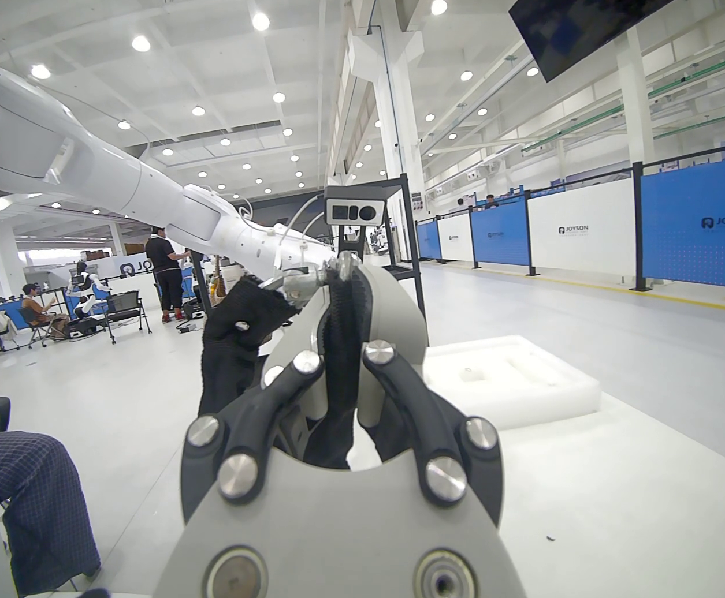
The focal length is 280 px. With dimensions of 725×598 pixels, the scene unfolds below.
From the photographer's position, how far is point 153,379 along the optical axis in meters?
2.240

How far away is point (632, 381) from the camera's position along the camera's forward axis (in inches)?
54.63

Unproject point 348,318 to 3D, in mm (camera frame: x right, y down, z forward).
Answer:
(-7, 9, 118)

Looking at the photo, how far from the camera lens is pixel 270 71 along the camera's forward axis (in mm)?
3854

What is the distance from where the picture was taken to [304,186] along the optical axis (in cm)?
624.6

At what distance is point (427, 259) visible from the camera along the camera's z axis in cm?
628.4

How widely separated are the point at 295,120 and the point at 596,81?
4.843m

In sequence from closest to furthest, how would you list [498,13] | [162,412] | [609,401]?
[609,401]
[162,412]
[498,13]

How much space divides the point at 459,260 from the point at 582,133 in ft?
8.846

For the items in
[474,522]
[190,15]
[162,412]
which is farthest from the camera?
[190,15]

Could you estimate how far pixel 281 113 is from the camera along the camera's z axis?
4806 millimetres

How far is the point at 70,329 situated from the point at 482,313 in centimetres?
588.4

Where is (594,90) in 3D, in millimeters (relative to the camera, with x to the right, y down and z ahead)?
(3310, -2947, 3651)

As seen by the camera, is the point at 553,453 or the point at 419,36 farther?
the point at 419,36

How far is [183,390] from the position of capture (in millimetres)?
2000

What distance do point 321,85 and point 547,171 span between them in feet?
13.542

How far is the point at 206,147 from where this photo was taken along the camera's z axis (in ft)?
17.215

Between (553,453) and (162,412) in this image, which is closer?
(553,453)

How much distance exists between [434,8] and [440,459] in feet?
14.881

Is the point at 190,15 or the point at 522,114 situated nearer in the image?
the point at 190,15

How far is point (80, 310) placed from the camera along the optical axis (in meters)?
4.026

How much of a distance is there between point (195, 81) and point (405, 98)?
305.3 centimetres

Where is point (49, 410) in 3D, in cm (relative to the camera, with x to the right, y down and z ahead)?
(-233.9, 84.4, 184.5)
